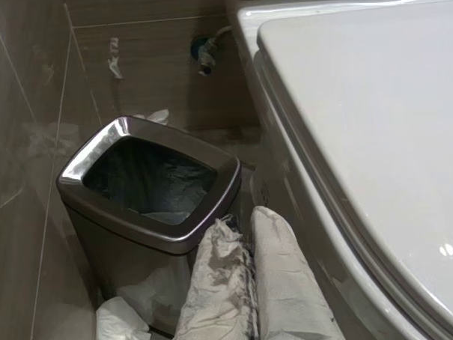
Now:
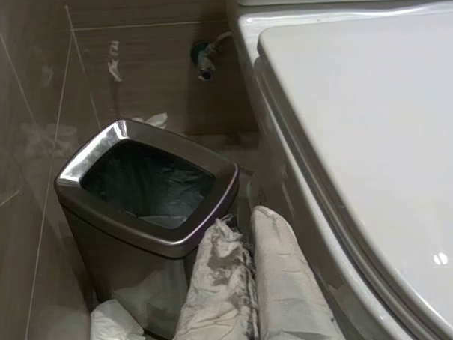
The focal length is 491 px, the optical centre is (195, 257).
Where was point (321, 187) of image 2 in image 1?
[323, 180]
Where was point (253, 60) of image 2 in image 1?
[253, 53]
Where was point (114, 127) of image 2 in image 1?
[115, 124]
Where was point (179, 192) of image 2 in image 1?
[181, 187]
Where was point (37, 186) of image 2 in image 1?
[39, 185]
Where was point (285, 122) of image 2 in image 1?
[286, 115]
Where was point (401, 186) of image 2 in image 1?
[404, 177]
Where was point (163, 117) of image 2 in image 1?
[165, 113]
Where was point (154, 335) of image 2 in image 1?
[160, 332]
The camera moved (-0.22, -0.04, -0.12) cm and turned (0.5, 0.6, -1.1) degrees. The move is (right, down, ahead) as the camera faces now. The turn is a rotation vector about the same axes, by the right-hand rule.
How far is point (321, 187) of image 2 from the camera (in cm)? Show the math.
Same point in image 1: (323, 180)
Lens distortion: small
Corrected for the turn = (323, 180) rotated by (-0.5, -0.6, 1.1) degrees = (319, 187)
Shift in x = 319 - 321 = -2 px, too small to triangulate
Estimated depth ≈ 44.7 cm
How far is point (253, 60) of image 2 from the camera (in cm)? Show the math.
Same point in image 1: (253, 53)
Lens distortion: small
Corrected for the turn = (253, 53) rotated by (-0.5, -0.6, 1.1) degrees = (251, 59)
Shift in x = 251 - 253 = -2 px, too small to triangulate
Estimated depth ≈ 57.3 cm
